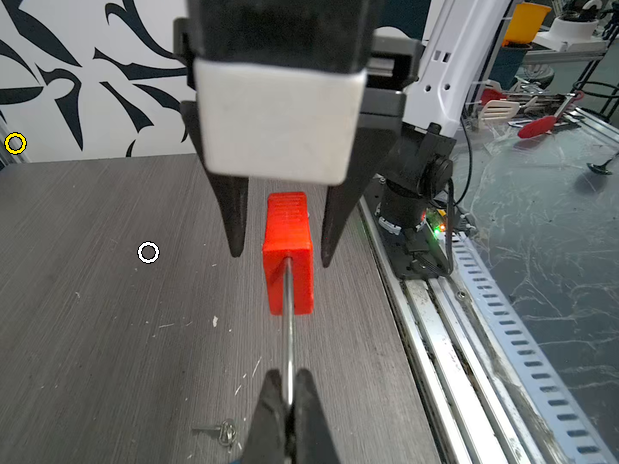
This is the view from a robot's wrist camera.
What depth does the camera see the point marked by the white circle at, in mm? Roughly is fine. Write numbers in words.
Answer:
four hundred seven millimetres
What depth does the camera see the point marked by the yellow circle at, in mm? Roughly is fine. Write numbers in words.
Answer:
five hundred eighty-five millimetres
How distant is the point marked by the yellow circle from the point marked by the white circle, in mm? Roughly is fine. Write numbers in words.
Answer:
five hundred five millimetres
